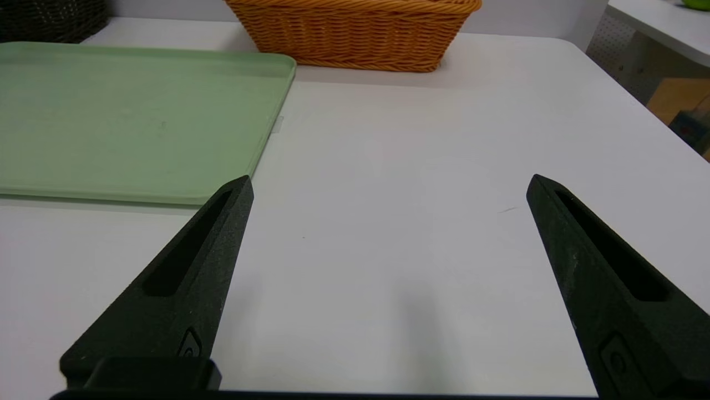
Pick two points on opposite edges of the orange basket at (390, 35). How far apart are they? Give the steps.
Actual size ≈ 24.0 cm
Edges: (250, 35), (455, 35)
Size in the image = 455 − 250 = 205 px
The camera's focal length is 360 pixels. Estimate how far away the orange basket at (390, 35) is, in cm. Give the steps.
Distance from the camera = focal length × actual size ÷ size in the image = 360 × 24.0 ÷ 205 = 42.1 cm
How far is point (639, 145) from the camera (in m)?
0.344
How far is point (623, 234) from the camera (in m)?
0.256
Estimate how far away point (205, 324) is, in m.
0.082
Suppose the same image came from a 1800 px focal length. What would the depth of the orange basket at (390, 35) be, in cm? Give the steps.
Distance from the camera = focal length × actual size ÷ size in the image = 1800 × 24.0 ÷ 205 = 210.7 cm
